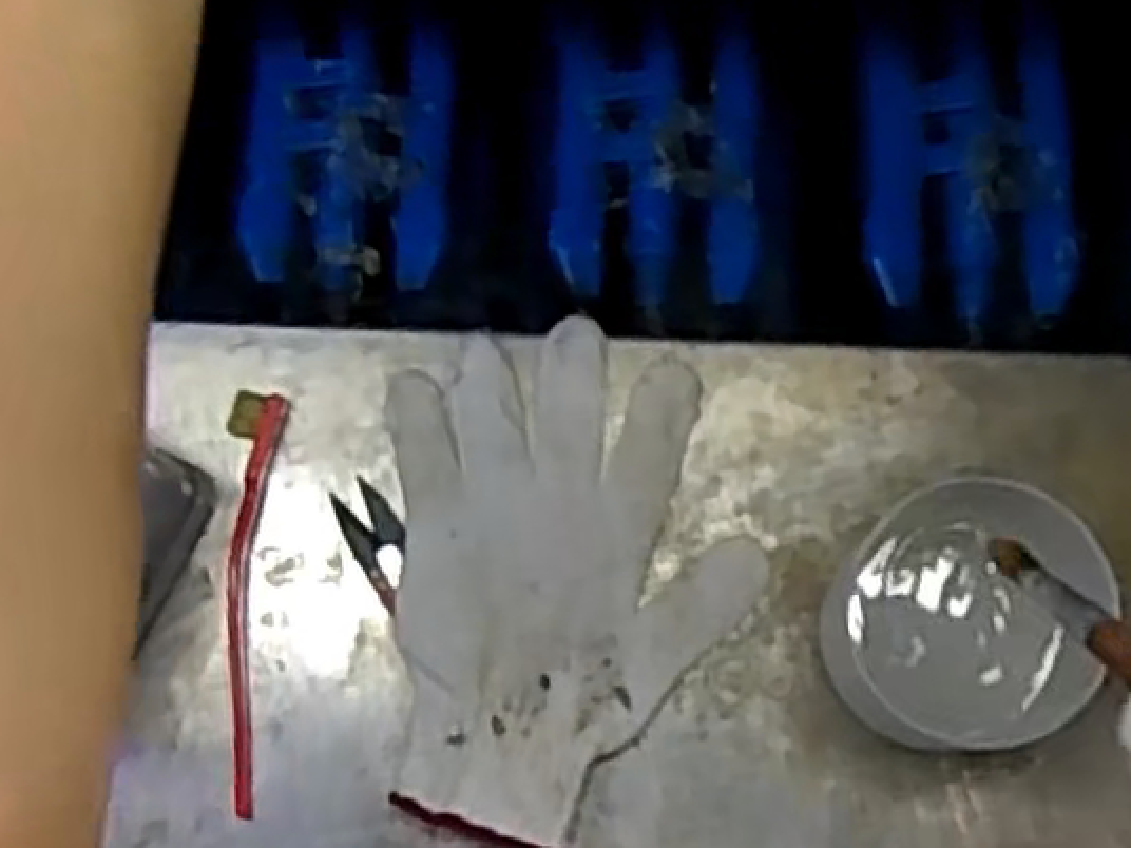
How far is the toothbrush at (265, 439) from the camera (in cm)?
58.4
